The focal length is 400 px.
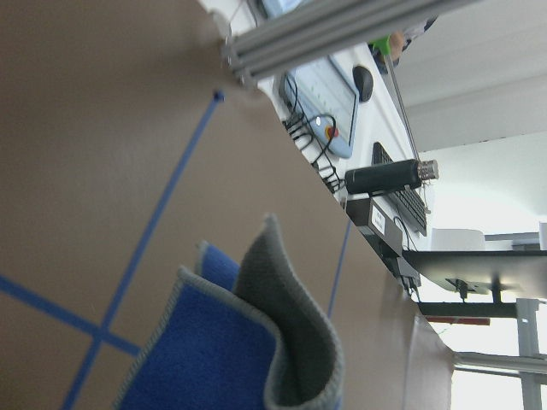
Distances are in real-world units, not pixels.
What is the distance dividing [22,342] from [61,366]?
0.138 ft

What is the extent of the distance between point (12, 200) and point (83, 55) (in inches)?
6.37

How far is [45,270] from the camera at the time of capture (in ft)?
1.142

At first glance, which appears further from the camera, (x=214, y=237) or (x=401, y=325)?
(x=401, y=325)

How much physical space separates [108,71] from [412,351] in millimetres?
964

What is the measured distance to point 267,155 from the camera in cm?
62.0

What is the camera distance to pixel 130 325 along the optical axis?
40.7cm

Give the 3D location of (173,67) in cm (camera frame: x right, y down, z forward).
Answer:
(-12.3, -17.1, 48.6)

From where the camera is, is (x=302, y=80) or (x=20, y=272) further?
(x=302, y=80)

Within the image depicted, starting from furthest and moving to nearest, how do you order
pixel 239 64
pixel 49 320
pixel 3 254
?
1. pixel 239 64
2. pixel 49 320
3. pixel 3 254

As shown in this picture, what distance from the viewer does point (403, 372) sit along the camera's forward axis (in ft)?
3.177

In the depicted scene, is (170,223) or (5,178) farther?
(170,223)

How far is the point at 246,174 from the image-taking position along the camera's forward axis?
1.899 ft

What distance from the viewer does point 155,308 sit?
43.2 cm

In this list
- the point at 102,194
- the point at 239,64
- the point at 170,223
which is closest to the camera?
the point at 102,194

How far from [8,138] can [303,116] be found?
1.883ft

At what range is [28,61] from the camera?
0.354m

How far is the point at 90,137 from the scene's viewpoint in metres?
0.394

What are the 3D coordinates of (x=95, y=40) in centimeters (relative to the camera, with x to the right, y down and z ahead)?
(-18.3, -17.1, 40.7)

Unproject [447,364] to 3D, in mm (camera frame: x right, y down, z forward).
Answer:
(553, 501, 1265)

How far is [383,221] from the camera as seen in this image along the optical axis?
1065 millimetres

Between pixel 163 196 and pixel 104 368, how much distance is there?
7.36 inches

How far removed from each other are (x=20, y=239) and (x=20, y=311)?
0.196 feet
